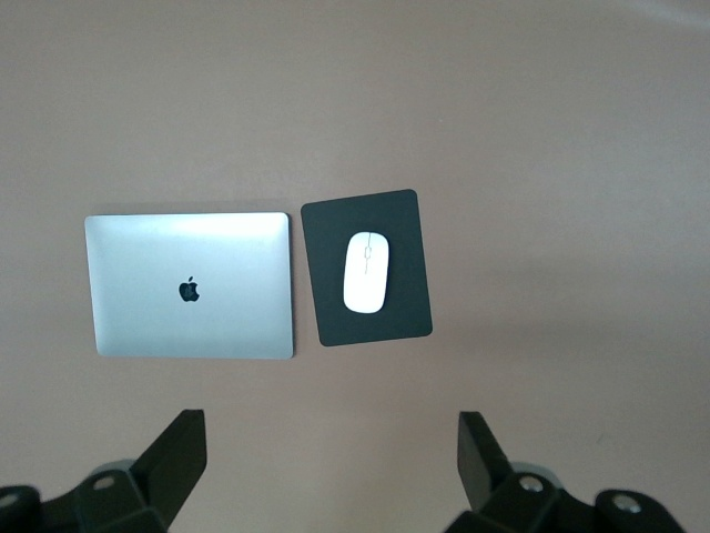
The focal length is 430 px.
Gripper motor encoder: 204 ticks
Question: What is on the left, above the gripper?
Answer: A closed silver laptop

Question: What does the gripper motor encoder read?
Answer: 204 ticks

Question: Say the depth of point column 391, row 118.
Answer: Roughly 58.4 cm.

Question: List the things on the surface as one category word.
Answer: Electronics

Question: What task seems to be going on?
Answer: Arranging a computer workspace

